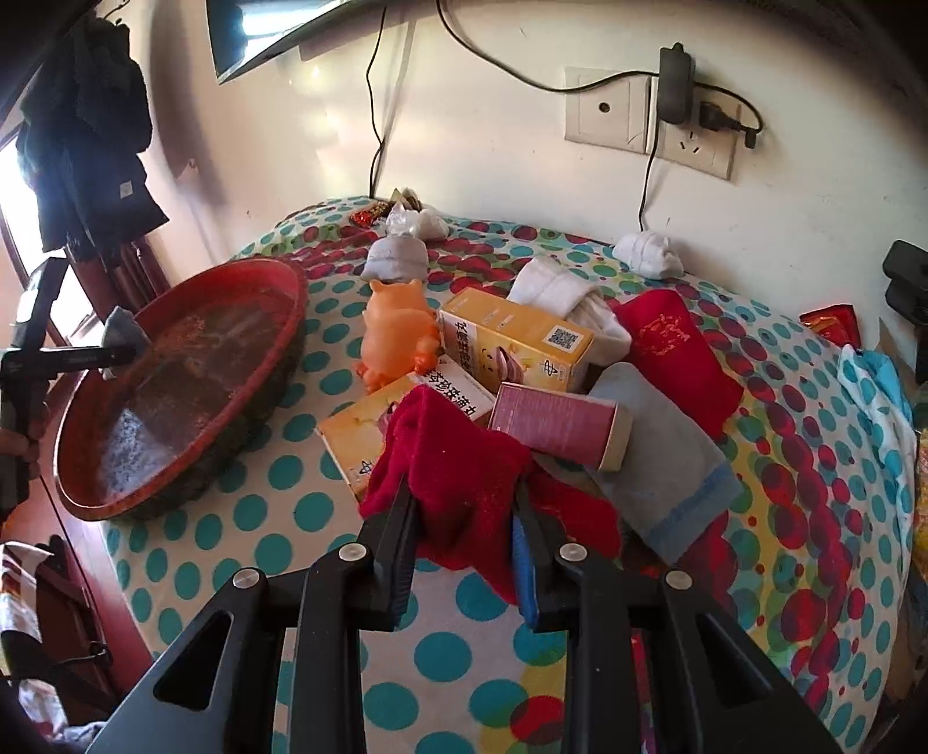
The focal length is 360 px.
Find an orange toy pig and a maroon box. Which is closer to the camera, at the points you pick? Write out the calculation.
Orange toy pig: at (401, 339), depth ≈ 20.1 cm
Maroon box: at (587, 430), depth ≈ 13.8 cm
Comparison: 13.8 < 20.1
Closer: maroon box
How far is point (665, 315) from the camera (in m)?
0.189
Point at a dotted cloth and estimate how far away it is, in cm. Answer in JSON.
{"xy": [478, 653], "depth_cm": 12.5}
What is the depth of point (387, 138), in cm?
38.7
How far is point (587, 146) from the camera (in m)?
0.284
